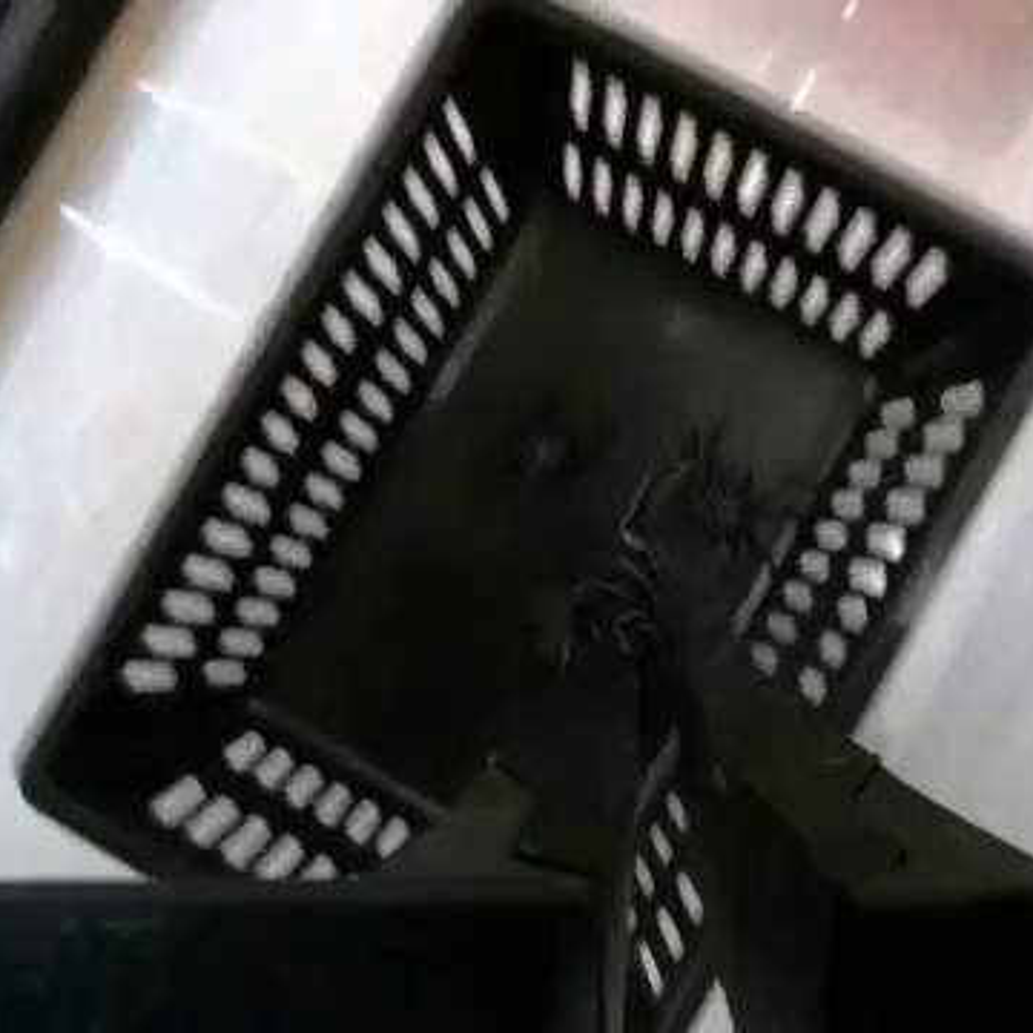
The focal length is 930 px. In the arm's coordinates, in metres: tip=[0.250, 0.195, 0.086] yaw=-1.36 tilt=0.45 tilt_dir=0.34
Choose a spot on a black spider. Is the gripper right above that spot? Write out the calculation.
Black spider: pixel (638, 560)
Going straight down, the gripper lands at: (650, 656)
Gap right in the image ~ -0.003 m
Gap up in the image ~ 0.020 m
Image right, in the arm's axes = (cos(yaw), sin(yaw)) = (cos(-1.36), sin(-1.36)) = (0.209, -0.978)
Image up, in the arm's axes = (-sin(yaw), cos(yaw)) = (0.978, 0.209)
Move = gap right * image right + gap up * image up = -0.003 * (0.209, -0.978) + 0.020 * (0.978, 0.209) = (0.019, 0.007) m
Target = tip + move = (0.250, 0.195) + (0.019, 0.007) = (0.269, 0.202) m
Length of the move = sqrt(0.019**2 + 0.007**2) = 0.02025 m
Lined up (within 0.02 m)? 0.02025 >= 0.02, so no
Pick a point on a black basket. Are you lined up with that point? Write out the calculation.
Black basket: pixel (225, 615)
Going straight down, the gripper lands at: (650, 656)
Gap right in the image ~ -0.080 m
Gap up in the image ~ 0.009 m
Image right, in the arm's axes = (cos(yaw), sin(yaw)) = (cos(-1.36), sin(-1.36)) = (0.209, -0.978)
Image up, in the arm's axes = (-sin(yaw), cos(yaw)) = (0.978, 0.209)
Move = gap right * image right + gap up * image up = -0.080 * (0.209, -0.978) + 0.009 * (0.978, 0.209) = (-0.008, 0.080) m
Target = tip + move = (0.250, 0.195) + (-0.008, 0.080) = (0.242, 0.275) m
Length of the move = sqrt((-0.008)**2 + 0.080**2) = 0.080 m
Lined up (within 0.02 m)? 0.080 >= 0.02, so no
